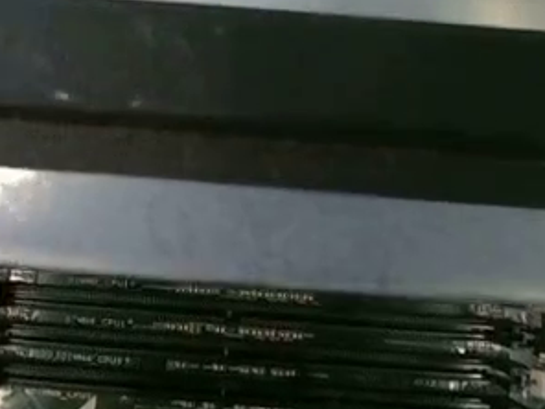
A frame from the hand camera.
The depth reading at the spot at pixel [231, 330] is 19.7cm.
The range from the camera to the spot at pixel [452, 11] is 23.7cm.
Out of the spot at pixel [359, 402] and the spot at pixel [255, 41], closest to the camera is the spot at pixel [255, 41].
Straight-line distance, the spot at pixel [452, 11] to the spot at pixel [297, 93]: 20.3cm.
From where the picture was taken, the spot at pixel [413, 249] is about 5.0cm away.
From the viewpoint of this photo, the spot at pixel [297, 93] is 4.9cm away.
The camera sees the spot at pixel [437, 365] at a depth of 20.1cm.
